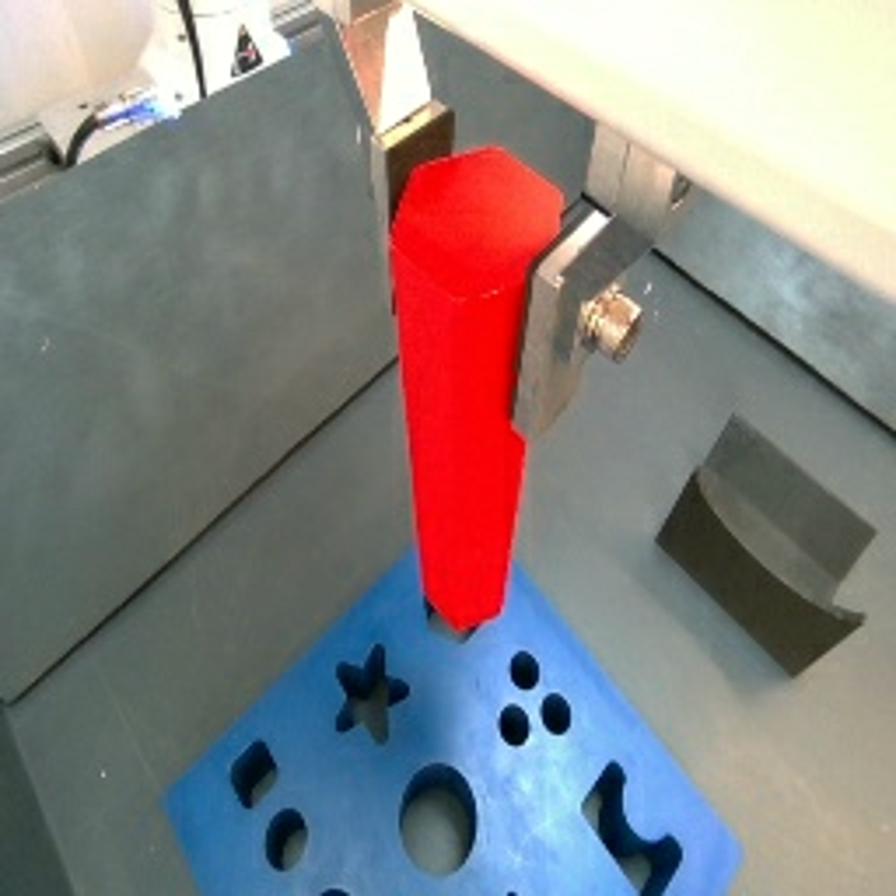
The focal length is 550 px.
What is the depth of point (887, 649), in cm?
41.1
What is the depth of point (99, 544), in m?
0.381
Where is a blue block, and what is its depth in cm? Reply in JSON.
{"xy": [488, 754], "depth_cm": 31.9}
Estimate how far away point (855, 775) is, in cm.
36.9
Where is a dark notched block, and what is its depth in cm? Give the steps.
Position in the image: (771, 537)
Endpoints: (725, 606), (823, 488)
Span in the image = sqrt((823 - 725)**2 + (606 - 488)**2) = 153 px
Real span ~ 11.2 cm
Distance = focal length * real span / span in the image = 550 * 11.2 / 153 = 40.3 cm
